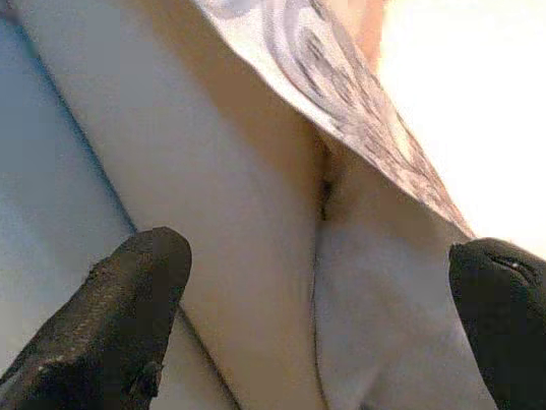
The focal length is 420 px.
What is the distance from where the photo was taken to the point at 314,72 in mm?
227

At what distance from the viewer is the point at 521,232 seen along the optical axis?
1.316 feet

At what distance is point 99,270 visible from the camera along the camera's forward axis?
3.06 inches

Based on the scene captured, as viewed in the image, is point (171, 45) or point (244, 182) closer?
point (171, 45)

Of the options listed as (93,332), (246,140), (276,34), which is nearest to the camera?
(93,332)

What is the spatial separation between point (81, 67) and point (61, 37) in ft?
0.06

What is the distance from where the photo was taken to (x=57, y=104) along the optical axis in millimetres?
302

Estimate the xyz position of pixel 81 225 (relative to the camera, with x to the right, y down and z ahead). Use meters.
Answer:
(-0.143, 0.016, 0.317)

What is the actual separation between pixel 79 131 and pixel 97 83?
0.202 feet

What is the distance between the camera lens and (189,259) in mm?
102

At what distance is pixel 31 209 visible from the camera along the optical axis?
0.28 meters

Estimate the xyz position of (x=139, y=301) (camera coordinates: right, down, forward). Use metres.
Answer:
(-0.023, 0.017, 0.074)

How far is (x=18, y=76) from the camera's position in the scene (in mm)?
279

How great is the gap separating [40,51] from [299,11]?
6.42 inches

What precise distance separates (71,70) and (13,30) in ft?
0.16

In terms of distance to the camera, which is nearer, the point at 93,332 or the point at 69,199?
the point at 93,332

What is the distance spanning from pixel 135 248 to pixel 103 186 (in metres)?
0.27

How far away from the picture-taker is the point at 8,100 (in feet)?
0.90

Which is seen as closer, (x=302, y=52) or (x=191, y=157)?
(x=302, y=52)

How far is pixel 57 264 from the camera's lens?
0.980 feet

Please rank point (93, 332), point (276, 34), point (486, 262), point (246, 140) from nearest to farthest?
1. point (93, 332)
2. point (486, 262)
3. point (276, 34)
4. point (246, 140)

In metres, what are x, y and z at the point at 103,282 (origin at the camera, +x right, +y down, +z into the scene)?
(-0.030, 0.014, 0.074)
